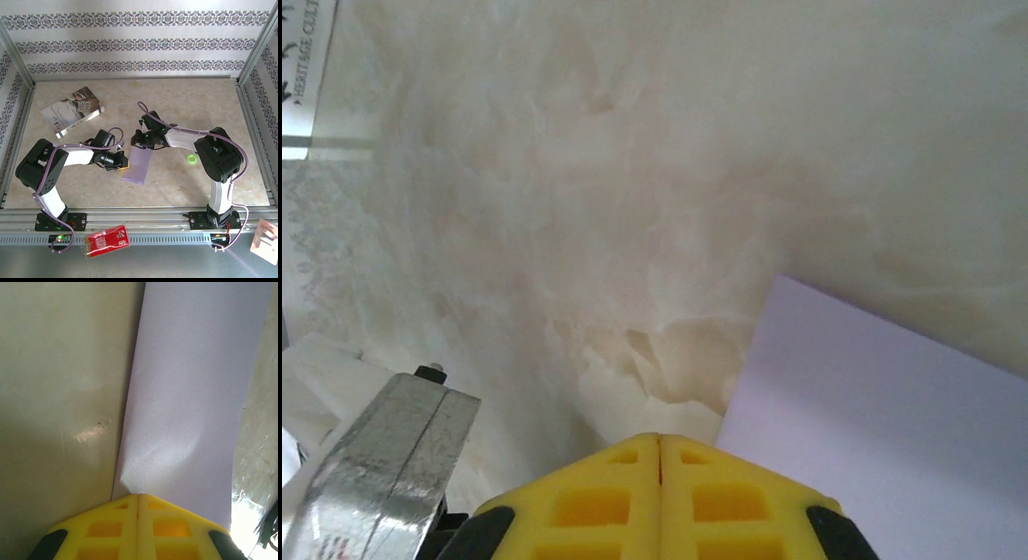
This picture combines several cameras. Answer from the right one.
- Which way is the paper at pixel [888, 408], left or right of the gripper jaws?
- Right.
